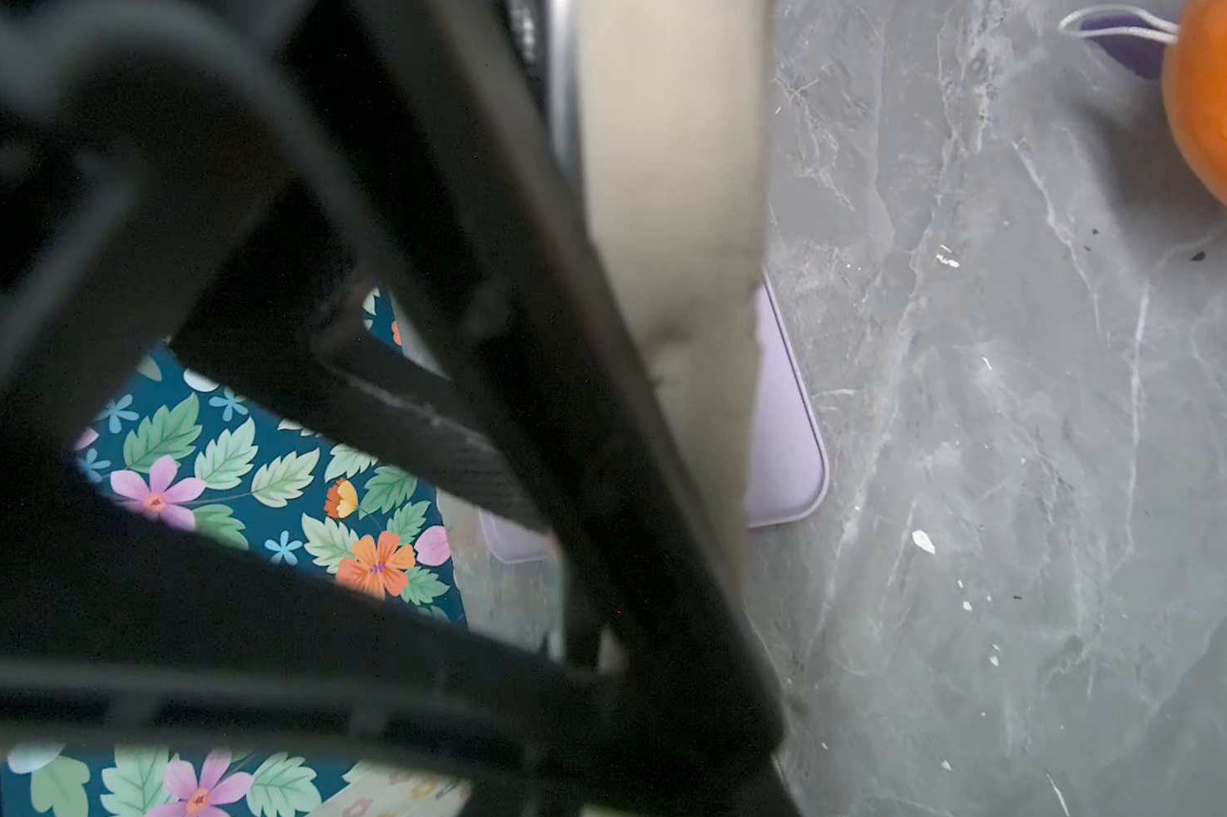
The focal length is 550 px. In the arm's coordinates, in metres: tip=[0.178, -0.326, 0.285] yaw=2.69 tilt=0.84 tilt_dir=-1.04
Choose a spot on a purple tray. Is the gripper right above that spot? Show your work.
Purple tray: pixel (787, 484)
Going straight down, the gripper lands at: (972, 422)
Offset right in the image ≈ -0.103 m
Offset up in the image ≈ -0.051 m
Image right, in the arm's axes = (cos(yaw), sin(yaw)) = (cos(2.69), sin(2.69)) = (-0.900, 0.436)
Image up, in the arm's axes = (-sin(yaw), cos(yaw)) = (-0.436, -0.900)
Move = offset right × image right + offset up × image up = -0.103 × (-0.900, 0.436) + (-0.051) × (-0.436, -0.900) = (0.115, 0.001) m
Goal = tip + move = (0.178, -0.326) + (0.115, 0.001) = (0.293, -0.325) m
Distance to move = √(0.115² + 0.001²) = 0.115 m
Lined up (within 0.02 m)? 0.115 ≥ 0.02, so no
